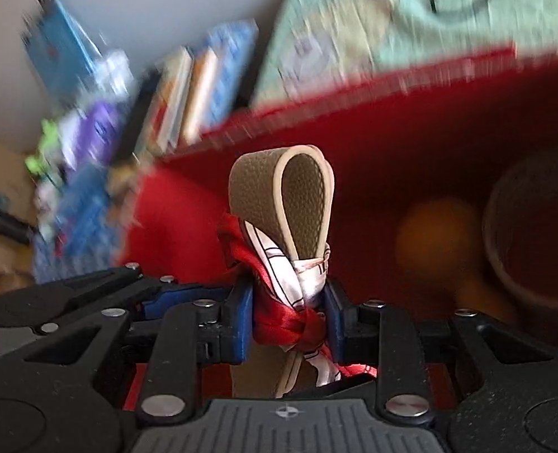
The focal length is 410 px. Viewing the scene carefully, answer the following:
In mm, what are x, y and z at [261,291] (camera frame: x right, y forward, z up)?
(-5, 118, -19)

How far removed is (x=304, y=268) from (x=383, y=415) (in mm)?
62

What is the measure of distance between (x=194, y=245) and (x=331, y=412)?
0.213 m

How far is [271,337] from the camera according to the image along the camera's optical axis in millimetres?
116

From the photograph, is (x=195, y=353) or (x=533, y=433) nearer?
(x=533, y=433)

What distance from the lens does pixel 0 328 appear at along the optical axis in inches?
5.06

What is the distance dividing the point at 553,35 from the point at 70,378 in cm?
31.5

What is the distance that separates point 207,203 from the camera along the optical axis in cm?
26.9

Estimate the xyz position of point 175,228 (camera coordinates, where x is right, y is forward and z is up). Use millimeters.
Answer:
(-64, 250, -2)

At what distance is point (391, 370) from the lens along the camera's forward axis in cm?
6.9

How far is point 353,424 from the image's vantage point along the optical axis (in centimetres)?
5.5

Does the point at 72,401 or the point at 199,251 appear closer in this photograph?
the point at 72,401

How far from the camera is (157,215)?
9.50 inches

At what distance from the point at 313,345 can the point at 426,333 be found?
4.1 cm

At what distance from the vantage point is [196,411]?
2.37 inches

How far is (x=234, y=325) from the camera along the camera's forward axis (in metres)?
0.097

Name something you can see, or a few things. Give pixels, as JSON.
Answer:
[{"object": "open red box", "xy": [540, 89]}, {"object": "orange ball", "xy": [434, 234]}, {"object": "tan leather strap", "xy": [289, 201]}]
